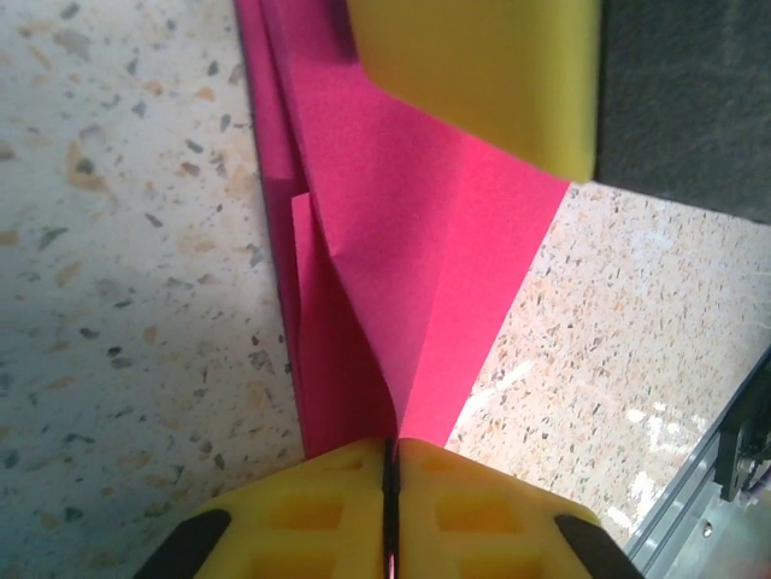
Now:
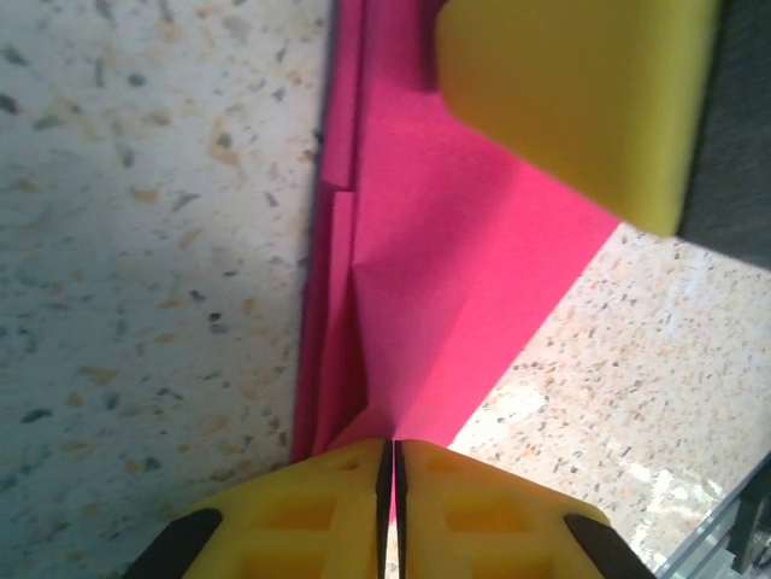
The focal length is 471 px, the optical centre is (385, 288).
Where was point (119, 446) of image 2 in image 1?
[32, 503]
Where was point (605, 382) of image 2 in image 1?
[562, 346]
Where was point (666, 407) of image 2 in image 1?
[631, 358]
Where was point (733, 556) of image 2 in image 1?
[720, 487]
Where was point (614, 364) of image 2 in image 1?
[569, 326]
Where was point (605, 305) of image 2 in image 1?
[548, 270]
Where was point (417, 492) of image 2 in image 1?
on the gripper
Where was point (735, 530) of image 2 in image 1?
[719, 462]
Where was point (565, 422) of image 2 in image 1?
[527, 392]
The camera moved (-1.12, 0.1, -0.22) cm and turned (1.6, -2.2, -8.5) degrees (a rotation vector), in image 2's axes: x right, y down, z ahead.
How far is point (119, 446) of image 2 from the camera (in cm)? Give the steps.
Same point in image 1: (32, 503)
Lens distortion: small
Without the rotation = (32, 503) rotated by (-1.6, 2.2, 8.5) degrees = (28, 460)
Parallax in x = 28 - 119 = -91 px
Pixels from centre = 28 - 385 = -357 px
Depth = (focal length · move right - pixels from centre · move ahead) / parallax = (471 · (-1.12) - (-357) · (-0.22)) / (-91) = (-527.52 - 78.54) / (-91) = -606.06 / (-91) = 6.7 cm
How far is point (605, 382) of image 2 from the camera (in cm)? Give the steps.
Same point in image 1: (562, 346)
Lens distortion: small
Without the rotation = (562, 346) rotated by (-1.6, 2.2, 8.5) degrees = (572, 388)
Parallax in x = 572 - 605 = -33 px
Pixels from centre = 572 - 385 = 187 px
Depth = (focal length · move right - pixels from centre · move ahead) / parallax = (471 · (-1.12) - 187 · (-0.22)) / (-33) = (-527.52 - (-41.14)) / (-33) = -486.38 / (-33) = 14.7 cm
